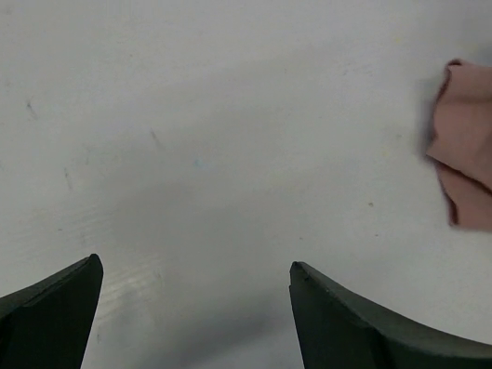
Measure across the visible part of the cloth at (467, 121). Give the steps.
Actual span ≈ 12.8 cm
Endpoints: (467, 62), (467, 228)
Apparent span = 228 - 62 = 166 px
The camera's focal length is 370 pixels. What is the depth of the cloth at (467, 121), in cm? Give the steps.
Depth = focal length * actual span / apparent span = 370 * 12.8 / 166 = 28.5 cm
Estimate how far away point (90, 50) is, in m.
0.26
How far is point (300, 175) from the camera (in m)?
0.26
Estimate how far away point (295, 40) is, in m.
0.29
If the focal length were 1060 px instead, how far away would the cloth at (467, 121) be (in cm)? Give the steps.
Depth = focal length * actual span / apparent span = 1060 * 12.8 / 166 = 81.7 cm
